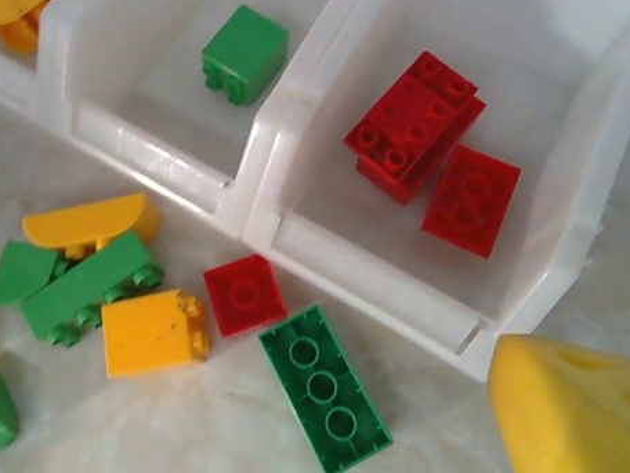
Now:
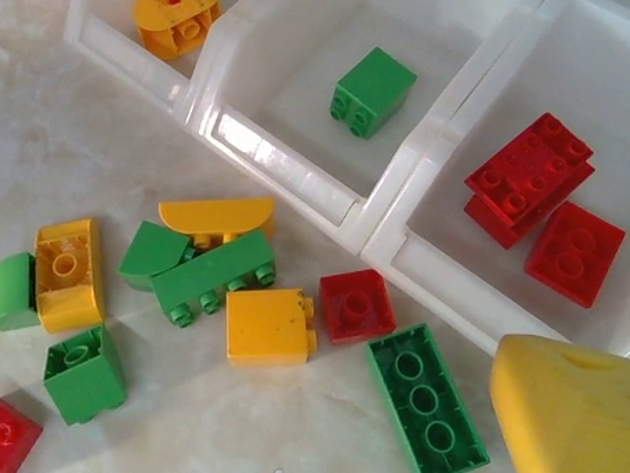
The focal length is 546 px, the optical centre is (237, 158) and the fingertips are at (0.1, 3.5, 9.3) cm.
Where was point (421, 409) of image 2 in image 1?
[319, 397]
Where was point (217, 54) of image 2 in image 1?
[55, 46]
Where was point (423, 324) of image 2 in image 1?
[315, 305]
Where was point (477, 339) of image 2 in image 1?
[370, 313]
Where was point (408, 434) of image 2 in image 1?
[307, 428]
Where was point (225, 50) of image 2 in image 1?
[62, 40]
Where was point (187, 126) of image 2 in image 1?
[46, 127]
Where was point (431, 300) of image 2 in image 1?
[318, 279]
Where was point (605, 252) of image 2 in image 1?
[501, 195]
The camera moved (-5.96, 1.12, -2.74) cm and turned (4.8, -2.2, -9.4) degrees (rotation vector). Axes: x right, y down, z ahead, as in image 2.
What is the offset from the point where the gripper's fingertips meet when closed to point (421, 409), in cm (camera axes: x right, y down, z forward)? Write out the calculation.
Match in image 1: (319, 397)
Lens distortion: small
Without the rotation = (319, 397) rotated by (-4.8, 2.2, 9.4) degrees = (298, 468)
Disparity in x = 298 - 421 = -123 px
Pixels from centre = 298 - 237 = 61 px
Depth = (focal length * move right - pixels from centre * move ahead) / disparity = (546 * (-5.96) - 61 * (-2.74)) / (-123) = (-3254.16 - (-167.14)) / (-123) = -3087.02 / (-123) = 25.1 cm
Right of the camera ≈ 8.5 cm
Down from the camera ≈ 11.7 cm
Offset = (right, down, depth) - fingertips = (8.5, 11.7, 25.1) - (0.1, 3.5, 9.3) = (8.4, 8.2, 15.8) cm
If I closed now, would that point be between the fingertips? no
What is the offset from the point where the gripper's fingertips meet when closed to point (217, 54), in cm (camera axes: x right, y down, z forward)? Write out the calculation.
Match in image 1: (55, 46)
Lens distortion: small
Without the rotation = (55, 46) rotated by (-4.8, 2.2, 9.4) degrees = (97, 68)
Disparity in x = 97 - 217 = -120 px
Pixels from centre = 97 - 237 = -140 px
Depth = (focal length * move right - pixels from centre * move ahead) / disparity = (546 * (-5.96) - (-140) * (-2.74)) / (-120) = (-3254.16 - 383.6) / (-120) = -3637.76 / (-120) = 30.3 cm
Right of the camera = (x - centre x) * depth / focal length = (217 - 237) * 30.3 / 546 = -1.1 cm
Down from the camera = (y - centre y) * depth / focal length = (54 - 158) * 30.3 / 546 = -5.8 cm
Offset = (right, down, depth) - fingertips = (-1.1, -5.8, 30.3) - (0.1, 3.5, 9.3) = (-1.2, -9.3, 21.0) cm
If I closed now, would that point be between the fingertips? no
